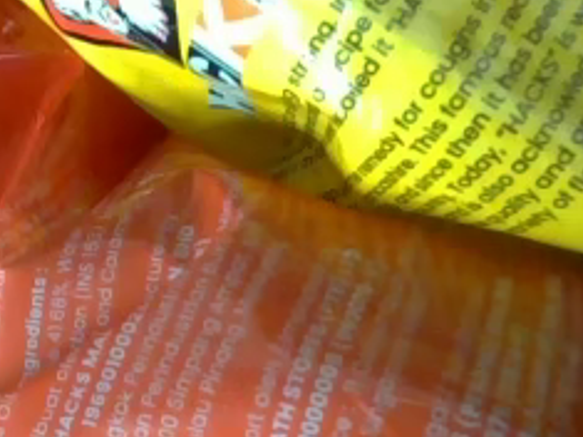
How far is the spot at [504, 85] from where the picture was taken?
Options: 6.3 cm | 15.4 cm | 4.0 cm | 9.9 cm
6.3 cm
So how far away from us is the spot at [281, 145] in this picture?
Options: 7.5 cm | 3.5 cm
7.5 cm
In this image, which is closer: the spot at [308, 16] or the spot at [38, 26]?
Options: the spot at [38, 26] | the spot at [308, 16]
the spot at [308, 16]
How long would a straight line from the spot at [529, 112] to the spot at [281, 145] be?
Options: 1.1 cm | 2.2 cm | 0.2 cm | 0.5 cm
2.2 cm
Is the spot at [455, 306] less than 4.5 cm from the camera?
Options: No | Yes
No
